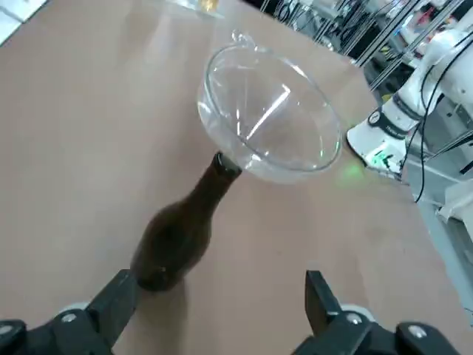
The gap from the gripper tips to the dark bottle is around 0.195 m.
